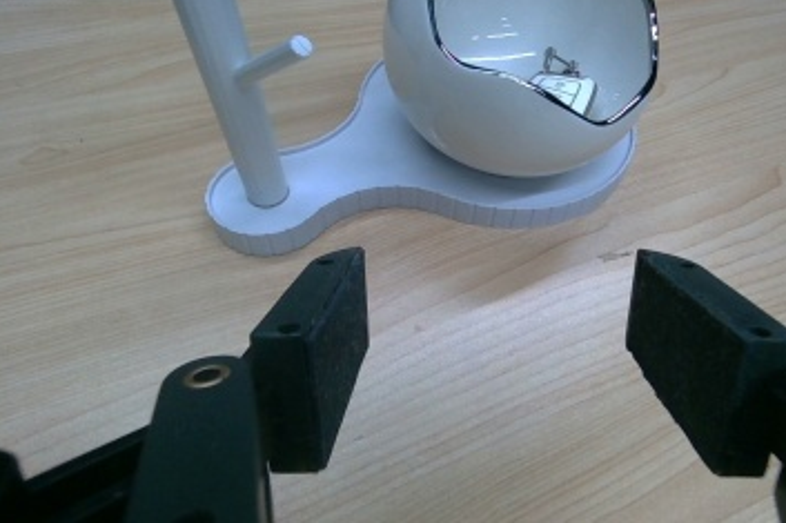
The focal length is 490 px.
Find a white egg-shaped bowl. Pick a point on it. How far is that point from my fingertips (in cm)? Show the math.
Where the fingertips would meet: at (493, 288), depth: about 11.4 cm
White egg-shaped bowl: at (506, 101), depth: about 19.0 cm
Forward = object depth - fingertip depth = 19.0 - 11.4 = 7.6 cm
Right of the fingertips: about 1.2 cm
Down from the fingertips: about -6.9 cm
Distance = sqrt(forward^2 + right^2 + down^2) = sqrt(7.6^2 + 1.2^2 + (-6.9)^2) = 10.3 cm
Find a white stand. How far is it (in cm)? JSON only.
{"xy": [279, 194], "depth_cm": 23.4}
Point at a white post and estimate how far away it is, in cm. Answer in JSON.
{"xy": [208, 10], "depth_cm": 16.0}
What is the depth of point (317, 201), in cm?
23.9
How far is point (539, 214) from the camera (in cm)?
25.2
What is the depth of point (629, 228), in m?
0.265
